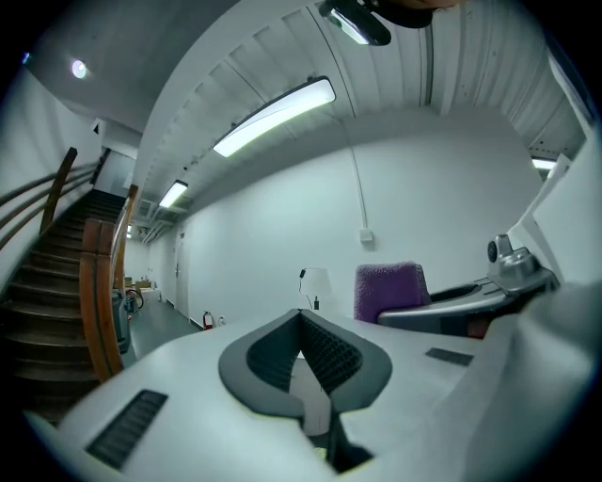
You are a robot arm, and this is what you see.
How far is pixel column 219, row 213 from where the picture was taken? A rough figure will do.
2.0 m
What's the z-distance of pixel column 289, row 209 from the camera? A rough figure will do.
1.4 m
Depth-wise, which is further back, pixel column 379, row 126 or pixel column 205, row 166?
Pixel column 205, row 166
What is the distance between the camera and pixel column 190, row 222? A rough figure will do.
2.5 m
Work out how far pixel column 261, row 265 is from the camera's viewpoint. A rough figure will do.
1.4 m
